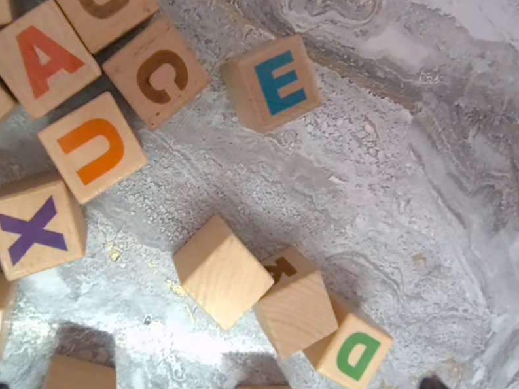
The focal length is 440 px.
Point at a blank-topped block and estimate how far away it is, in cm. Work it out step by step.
Position in the image: (223, 277)
Edge pixels: (193, 299), (246, 248)
Apparent span = sqrt((246 - 193)^2 + (299 - 248)^2) = 74 px
Real span: about 2.9 cm
Depth = focal length * real span / apparent span = 440 * 2.9 / 74 = 17.2 cm
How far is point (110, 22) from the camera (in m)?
0.16
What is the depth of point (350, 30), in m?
0.21
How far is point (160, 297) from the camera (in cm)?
20.7
